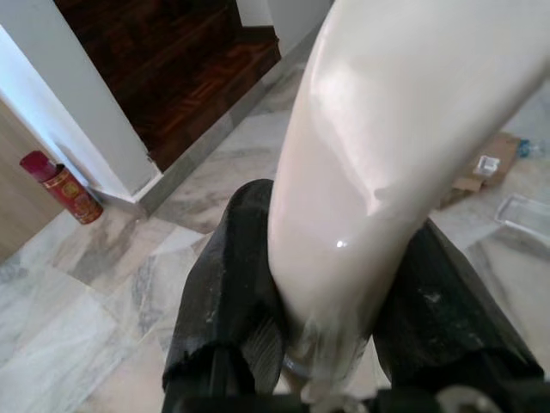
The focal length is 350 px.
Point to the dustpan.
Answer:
[351, 173]

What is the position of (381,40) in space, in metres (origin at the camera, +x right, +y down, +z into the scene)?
(0.021, -0.033, 0.071)

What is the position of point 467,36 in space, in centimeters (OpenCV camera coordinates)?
(3.5, -3.0, 6.4)

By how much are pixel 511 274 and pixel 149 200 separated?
113.4cm

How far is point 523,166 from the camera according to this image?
40.01 inches

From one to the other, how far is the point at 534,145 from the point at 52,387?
5.041ft

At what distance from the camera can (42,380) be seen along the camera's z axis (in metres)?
0.94

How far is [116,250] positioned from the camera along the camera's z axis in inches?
48.01

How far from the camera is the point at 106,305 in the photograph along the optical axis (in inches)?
41.72

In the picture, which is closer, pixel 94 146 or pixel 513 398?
pixel 513 398

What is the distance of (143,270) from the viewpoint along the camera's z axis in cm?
111.9

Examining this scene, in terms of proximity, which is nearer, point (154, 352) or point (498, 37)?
point (498, 37)

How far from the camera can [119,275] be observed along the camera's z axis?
1129 millimetres

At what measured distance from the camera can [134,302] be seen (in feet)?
3.41

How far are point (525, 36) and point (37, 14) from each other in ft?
3.71

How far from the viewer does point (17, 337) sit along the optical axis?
3.493ft

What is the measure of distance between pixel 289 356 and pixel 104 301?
3.825 ft
